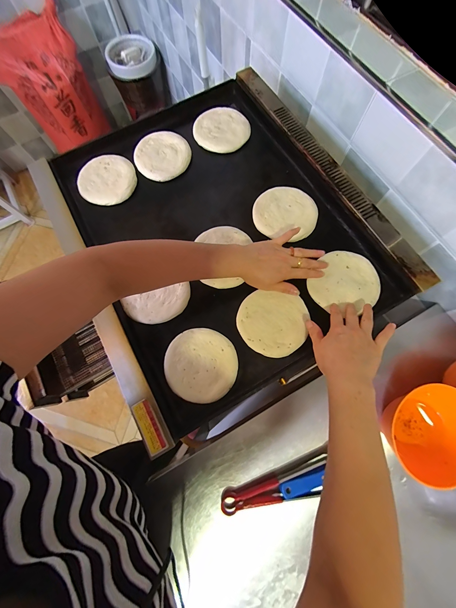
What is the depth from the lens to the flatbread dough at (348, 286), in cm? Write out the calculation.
Edge pixels: (306, 283), (380, 283)
Real size parallel to the image plane ≈ 14.1 cm
Size in the image = 380 − 306 = 74 px
Focal length ≈ 240 px
Depth = focal length × real size ÷ size in the image = 240 × 14.1 ÷ 74 = 45.7 cm
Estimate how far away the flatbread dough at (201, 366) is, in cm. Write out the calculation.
Edge pixels: (201, 328), (201, 404)
Real size parallel to the image plane ≈ 13.4 cm
Size in the image = 404 − 328 = 76 px
Depth = focal length × real size ÷ size in the image = 240 × 13.4 ÷ 76 = 42.3 cm
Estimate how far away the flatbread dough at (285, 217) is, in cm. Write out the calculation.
Edge pixels: (252, 214), (318, 214)
Real size parallel to the image plane ≈ 13.8 cm
Size in the image = 318 − 252 = 66 px
Depth = focal length × real size ÷ size in the image = 240 × 13.8 ÷ 66 = 50.2 cm
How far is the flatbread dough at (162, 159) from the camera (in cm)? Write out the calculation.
Edge pixels: (133, 156), (191, 156)
Real size parallel to the image plane ≈ 13.5 cm
Size in the image = 191 − 133 = 58 px
Depth = focal length × real size ÷ size in the image = 240 × 13.5 ÷ 58 = 55.9 cm
